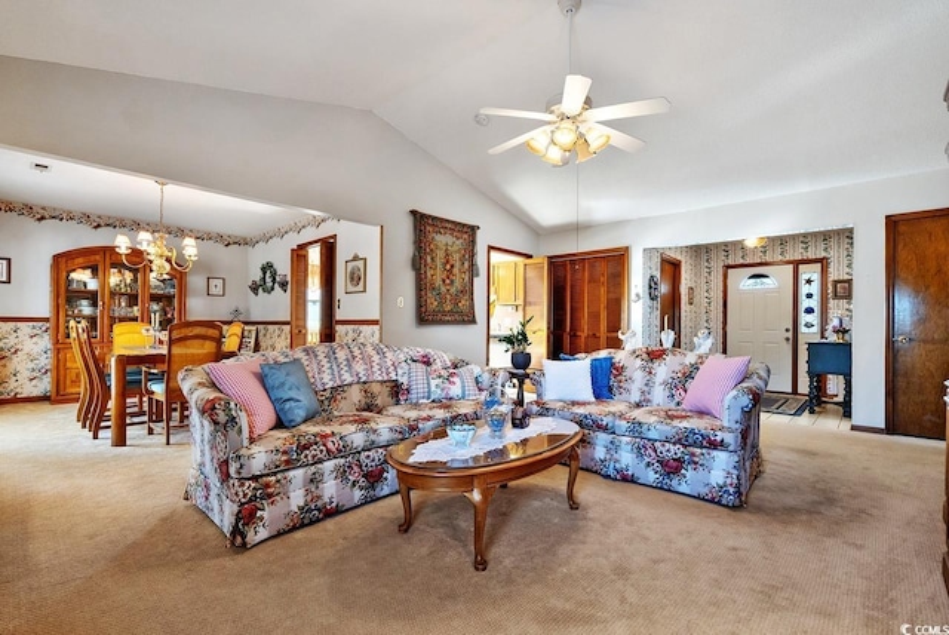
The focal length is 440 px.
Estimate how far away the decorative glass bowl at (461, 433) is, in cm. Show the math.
Endpoints: (446, 430), (477, 430)
Physical size: about 15.4 cm
Apparent size = 477 - 446 = 31 px
Distance from the camera = focal length * physical size / apparent size = 440 * 15.4 / 31 = 218.6 cm
